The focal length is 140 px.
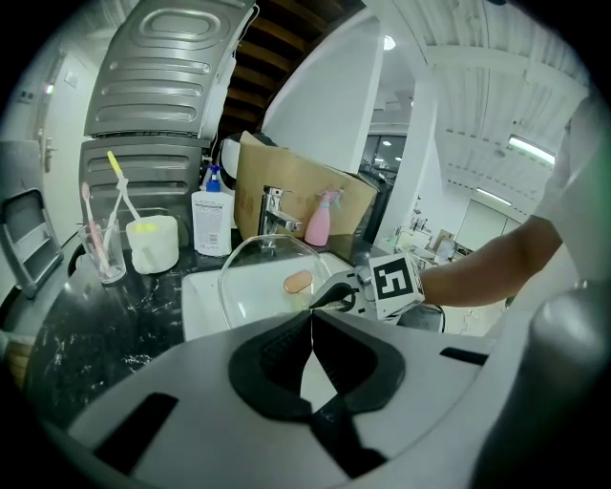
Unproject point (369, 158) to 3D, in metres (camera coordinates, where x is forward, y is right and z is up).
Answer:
(5.003, 2.450, 3.289)

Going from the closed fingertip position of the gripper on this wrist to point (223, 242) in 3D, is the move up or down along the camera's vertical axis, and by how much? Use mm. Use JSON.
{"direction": "up", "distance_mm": 51}

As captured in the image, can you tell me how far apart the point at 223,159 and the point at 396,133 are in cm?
556.2

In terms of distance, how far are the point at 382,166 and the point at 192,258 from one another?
19.864 feet

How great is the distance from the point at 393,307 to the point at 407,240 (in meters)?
1.20

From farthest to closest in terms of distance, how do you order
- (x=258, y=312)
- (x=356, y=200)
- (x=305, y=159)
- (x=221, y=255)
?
(x=356, y=200) > (x=305, y=159) > (x=221, y=255) > (x=258, y=312)

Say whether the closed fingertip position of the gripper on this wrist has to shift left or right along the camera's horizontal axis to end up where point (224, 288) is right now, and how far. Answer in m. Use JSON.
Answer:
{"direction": "left", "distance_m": 0.180}

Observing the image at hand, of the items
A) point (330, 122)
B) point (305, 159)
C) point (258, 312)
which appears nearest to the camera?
point (258, 312)

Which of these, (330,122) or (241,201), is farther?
(330,122)

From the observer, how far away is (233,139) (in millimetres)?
1017

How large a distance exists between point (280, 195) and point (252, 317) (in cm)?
29.6

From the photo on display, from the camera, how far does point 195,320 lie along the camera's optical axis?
0.19 metres

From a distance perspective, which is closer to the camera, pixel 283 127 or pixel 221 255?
pixel 221 255

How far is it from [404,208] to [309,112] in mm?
1344

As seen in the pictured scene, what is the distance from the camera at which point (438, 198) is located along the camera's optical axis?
406.9 cm

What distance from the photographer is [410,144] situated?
1178 millimetres

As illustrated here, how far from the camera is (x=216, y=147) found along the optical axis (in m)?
1.22

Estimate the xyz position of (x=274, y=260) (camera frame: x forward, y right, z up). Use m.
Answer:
(0.386, -0.091, -0.053)

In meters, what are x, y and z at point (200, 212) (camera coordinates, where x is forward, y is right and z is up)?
(0.262, -0.229, 0.061)

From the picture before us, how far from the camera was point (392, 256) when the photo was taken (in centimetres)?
19.8

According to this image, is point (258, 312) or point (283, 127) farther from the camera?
point (283, 127)

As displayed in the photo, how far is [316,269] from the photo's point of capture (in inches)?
16.92

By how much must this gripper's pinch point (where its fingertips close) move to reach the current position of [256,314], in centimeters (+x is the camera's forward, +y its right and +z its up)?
(15.0, -11.1, -9.3)

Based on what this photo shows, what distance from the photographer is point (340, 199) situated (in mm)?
566

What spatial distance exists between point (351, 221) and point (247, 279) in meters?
0.58

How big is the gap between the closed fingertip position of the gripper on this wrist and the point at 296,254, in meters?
0.34

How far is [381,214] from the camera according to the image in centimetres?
164.3
